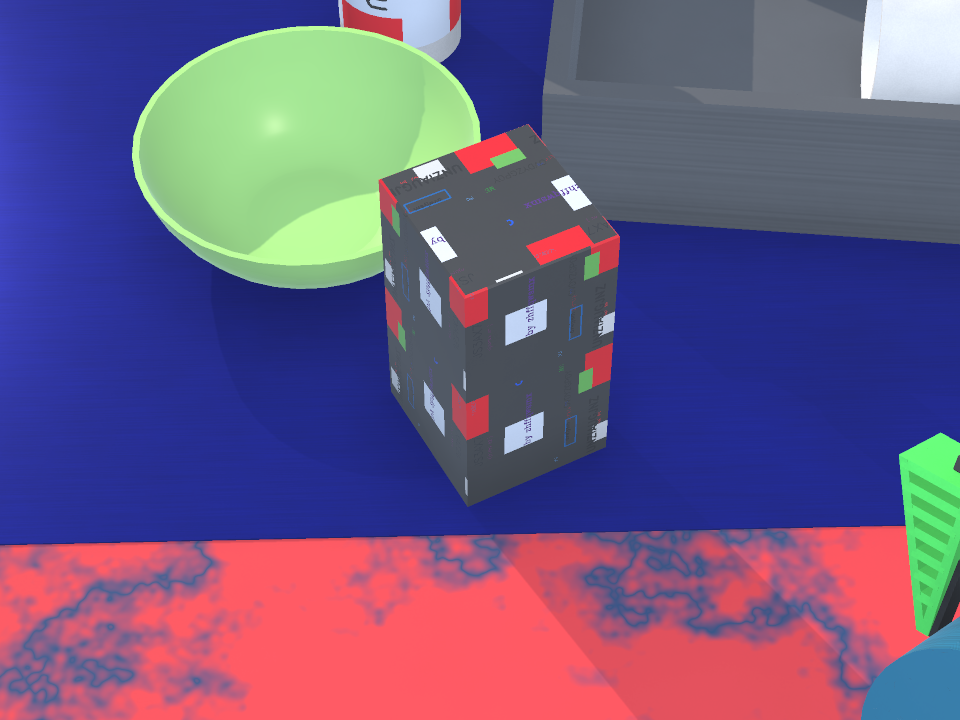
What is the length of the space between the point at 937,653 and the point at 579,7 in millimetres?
438

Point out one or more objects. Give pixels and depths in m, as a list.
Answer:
- bowl [294,149]: 0.957 m

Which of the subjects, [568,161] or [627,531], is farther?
[568,161]

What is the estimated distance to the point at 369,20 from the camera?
981mm

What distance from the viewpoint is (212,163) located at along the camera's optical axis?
0.939 meters

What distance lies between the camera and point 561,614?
2.609ft

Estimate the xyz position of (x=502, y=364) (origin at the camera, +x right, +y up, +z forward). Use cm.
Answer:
(0.9, -0.2, 77.1)

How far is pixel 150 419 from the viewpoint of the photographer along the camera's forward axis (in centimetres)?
85.9

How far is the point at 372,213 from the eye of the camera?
93.3 cm

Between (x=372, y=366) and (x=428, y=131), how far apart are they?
0.125 m

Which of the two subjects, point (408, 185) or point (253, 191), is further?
point (253, 191)

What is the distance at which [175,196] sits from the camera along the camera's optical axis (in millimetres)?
912

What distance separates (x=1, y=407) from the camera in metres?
0.864

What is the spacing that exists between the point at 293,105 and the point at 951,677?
0.457 meters

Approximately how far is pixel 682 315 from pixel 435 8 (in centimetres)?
20.4

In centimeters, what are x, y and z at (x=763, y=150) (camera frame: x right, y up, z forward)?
(12.5, 9.2, 89.3)

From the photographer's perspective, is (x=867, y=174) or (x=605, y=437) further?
(x=867, y=174)

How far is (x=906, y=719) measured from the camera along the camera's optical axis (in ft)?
2.120
